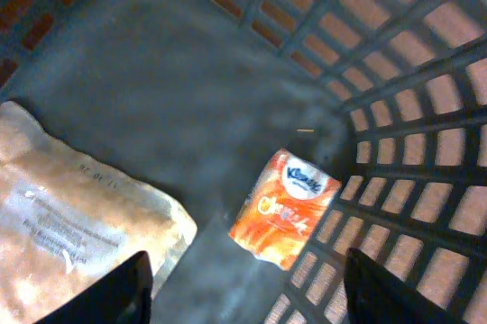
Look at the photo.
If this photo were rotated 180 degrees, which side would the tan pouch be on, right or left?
right
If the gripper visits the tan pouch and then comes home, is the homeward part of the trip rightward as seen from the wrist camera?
yes
